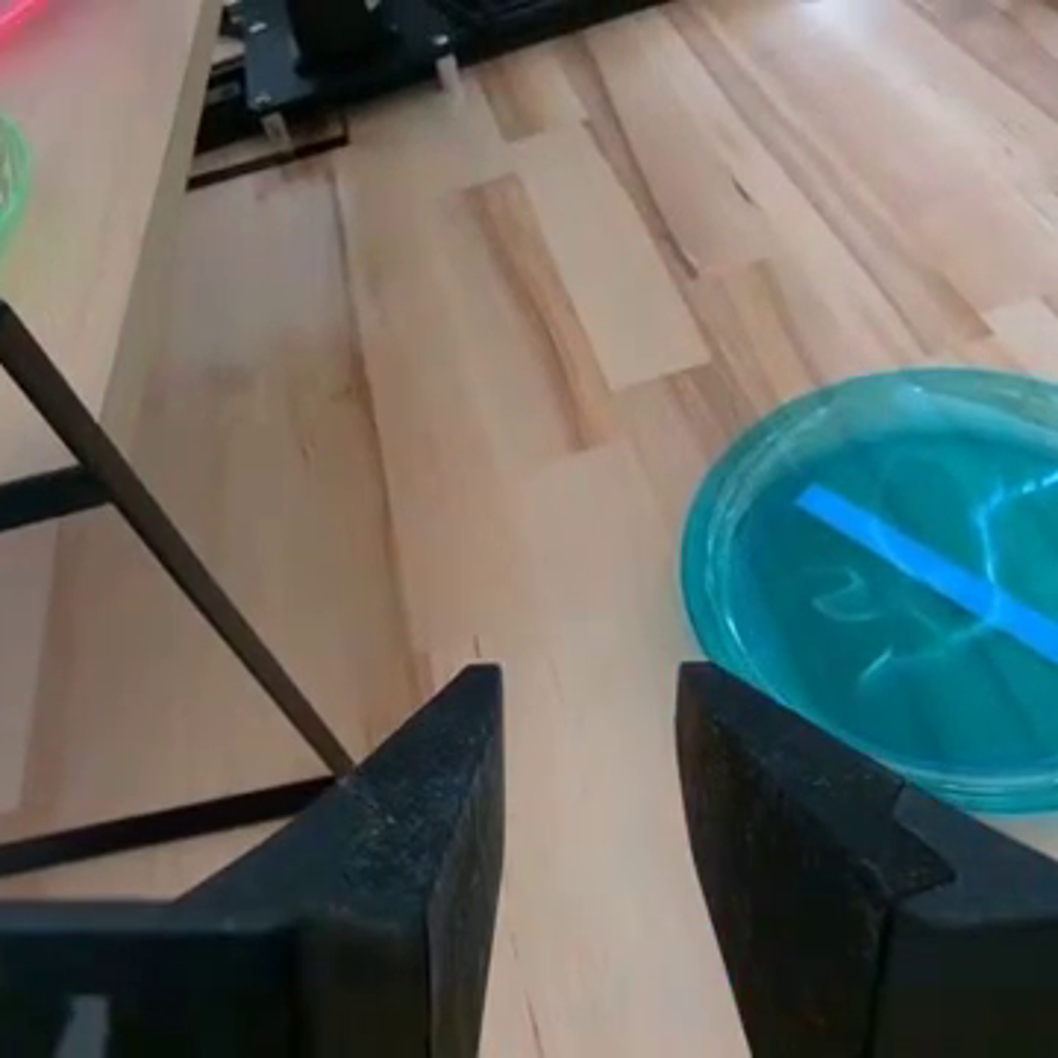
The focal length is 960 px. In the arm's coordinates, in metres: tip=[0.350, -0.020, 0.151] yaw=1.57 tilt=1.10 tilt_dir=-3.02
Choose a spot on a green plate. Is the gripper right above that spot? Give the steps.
Green plate: at (977, 577)
Going straight down, the gripper lands at: (702, 1043)
Offset right in the image ≈ 0.097 m
Offset up in the image ≈ 0.121 m
Image right, in the arm's axes = (cos(yaw), sin(yaw)) = (cos(1.57), sin(1.57)) = (0.001, 1.000)
Image up, in the arm's axes = (-sin(yaw), cos(yaw)) = (-1.000, 0.001)
Move = offset right × image right + offset up × image up = 0.097 × (0.001, 1.000) + 0.121 × (-1.000, 0.001) = (-0.121, 0.097) m
Goal = tip + move = (0.350, -0.020) + (-0.121, 0.097) = (0.229, 0.077) m
Distance to move = √((-0.121)² + 0.097²) = 0.155 m
Lined up (within 0.02 m)? 0.155 ≥ 0.02, so no
